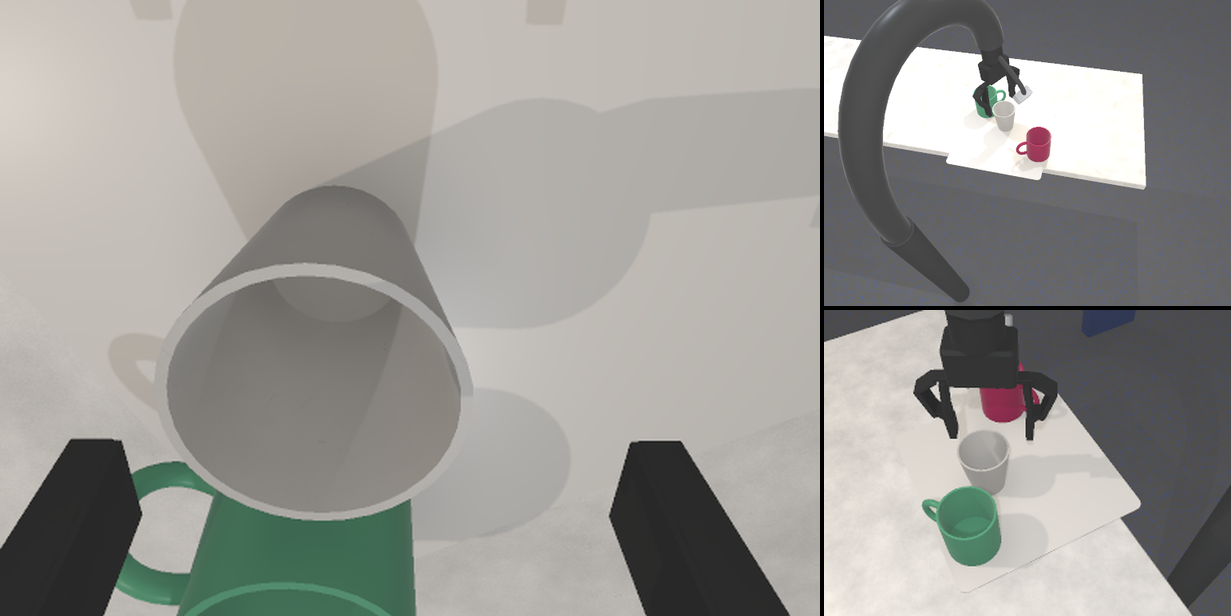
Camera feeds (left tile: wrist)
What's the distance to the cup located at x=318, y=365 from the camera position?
220 millimeters.

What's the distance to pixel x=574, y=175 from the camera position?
221 millimeters.

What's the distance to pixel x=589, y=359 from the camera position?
258 millimeters.

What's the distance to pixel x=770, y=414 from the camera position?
274 millimeters.

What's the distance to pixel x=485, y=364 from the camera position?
257 millimeters.

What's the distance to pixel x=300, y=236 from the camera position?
159 millimeters.

